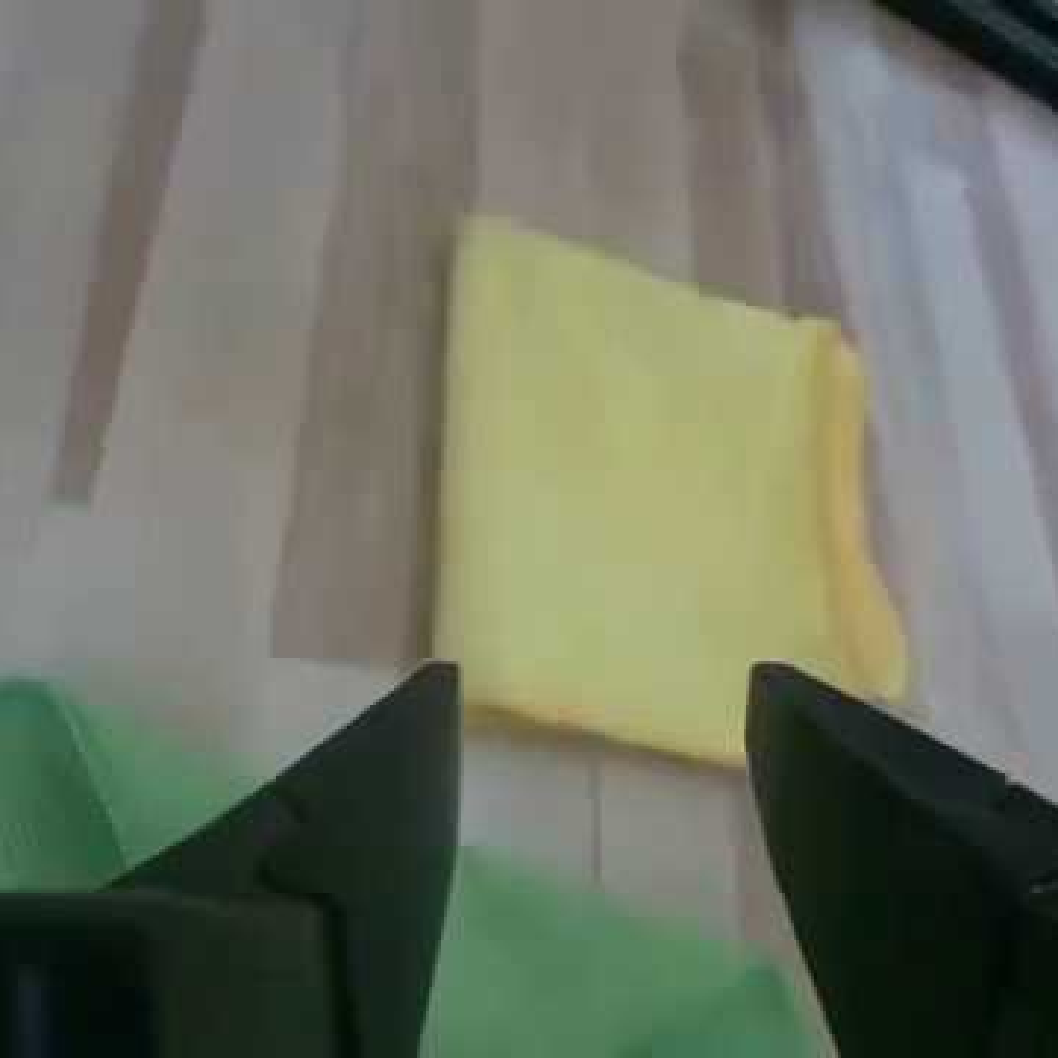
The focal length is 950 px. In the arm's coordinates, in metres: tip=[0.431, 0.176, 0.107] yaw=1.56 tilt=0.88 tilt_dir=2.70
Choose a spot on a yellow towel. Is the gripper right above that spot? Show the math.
Yellow towel: pixel (645, 504)
Spot straight below the gripper: (306, 816)
Error right in the image ~ 0.096 m
Error up in the image ~ 0.098 m
Image right, in the arm's axes = (cos(yaw), sin(yaw)) = (cos(1.56), sin(1.56)) = (0.011, 1.000)
Image up, in the arm's axes = (-sin(yaw), cos(yaw)) = (-1.000, 0.011)
Move = error right * image right + error up * image up = 0.096 * (0.011, 1.000) + 0.098 * (-1.000, 0.011) = (-0.097, 0.097) m
New position = tip + move = (0.431, 0.176) + (-0.097, 0.097) = (0.334, 0.273) m
Length of the move = sqrt((-0.097)**2 + 0.097**2) = 0.137 m
Lined up (within 0.02 m)? 0.137 >= 0.02, so no
